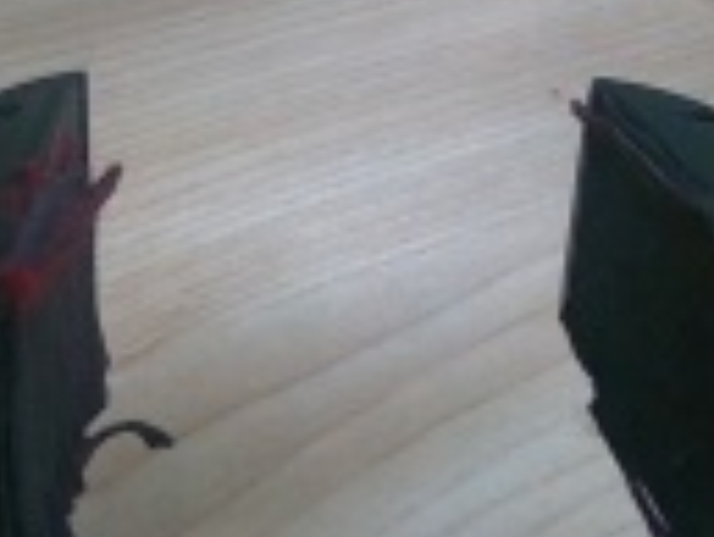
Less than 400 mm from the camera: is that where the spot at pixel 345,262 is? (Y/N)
Y
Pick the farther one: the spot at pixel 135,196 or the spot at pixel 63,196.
I think the spot at pixel 135,196.
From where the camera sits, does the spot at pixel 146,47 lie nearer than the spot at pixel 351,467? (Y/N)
N
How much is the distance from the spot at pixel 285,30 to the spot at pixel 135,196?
About 45 mm.
